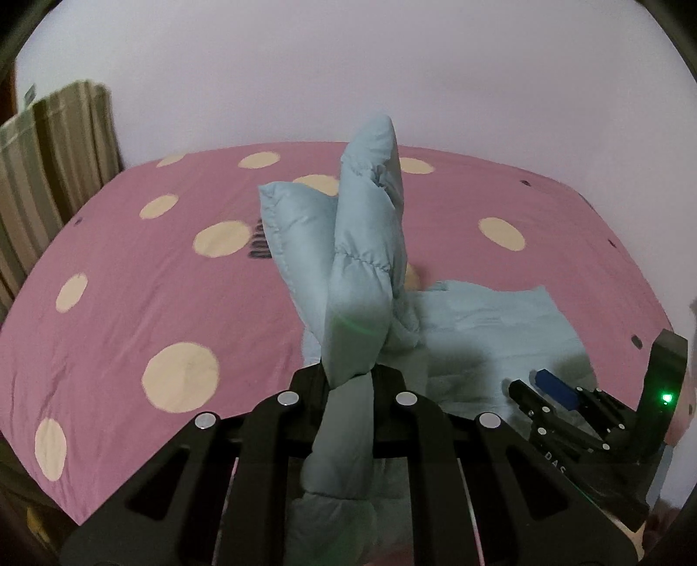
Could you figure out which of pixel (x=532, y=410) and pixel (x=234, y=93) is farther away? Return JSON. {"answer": "pixel (x=234, y=93)"}
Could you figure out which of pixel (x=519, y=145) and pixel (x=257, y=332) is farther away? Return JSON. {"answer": "pixel (x=519, y=145)"}
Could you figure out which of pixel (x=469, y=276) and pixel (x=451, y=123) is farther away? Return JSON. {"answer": "pixel (x=451, y=123)"}
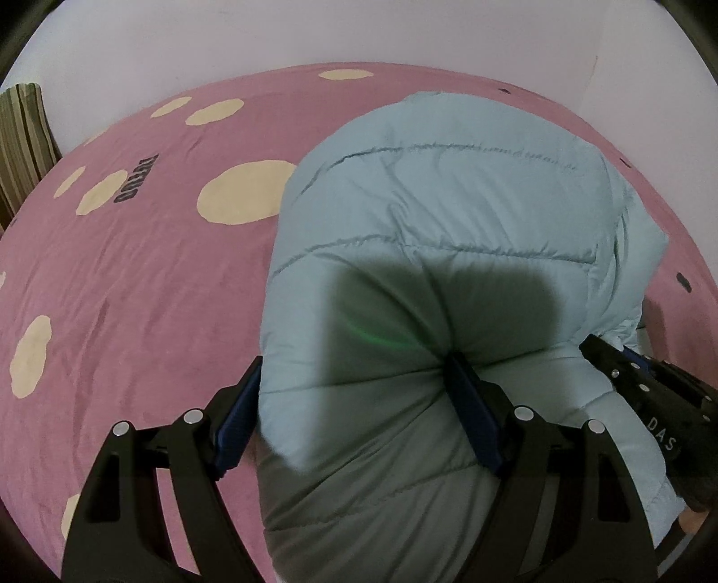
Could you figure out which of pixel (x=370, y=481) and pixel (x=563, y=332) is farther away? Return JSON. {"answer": "pixel (x=563, y=332)"}
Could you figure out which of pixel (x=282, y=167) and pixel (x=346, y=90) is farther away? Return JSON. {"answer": "pixel (x=346, y=90)"}
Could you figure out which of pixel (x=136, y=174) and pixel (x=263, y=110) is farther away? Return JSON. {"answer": "pixel (x=263, y=110)"}
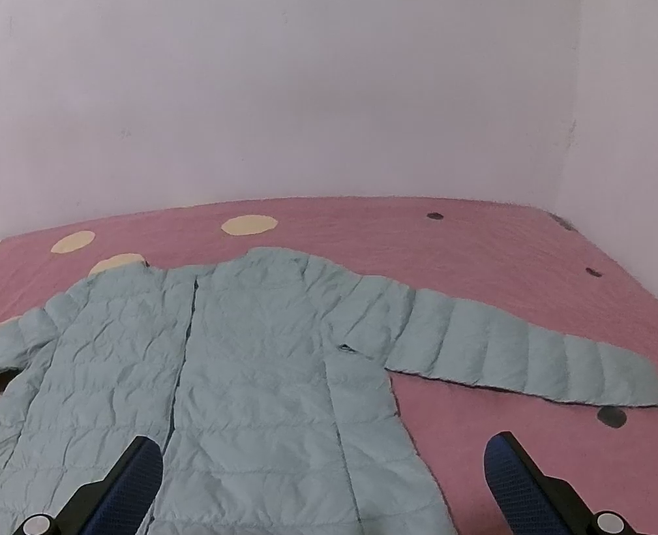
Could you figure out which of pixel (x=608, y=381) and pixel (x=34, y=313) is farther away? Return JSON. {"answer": "pixel (x=34, y=313)"}
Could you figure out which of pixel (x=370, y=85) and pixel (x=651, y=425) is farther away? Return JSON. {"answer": "pixel (x=370, y=85)"}
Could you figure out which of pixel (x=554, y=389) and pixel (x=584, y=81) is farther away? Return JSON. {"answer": "pixel (x=584, y=81)"}
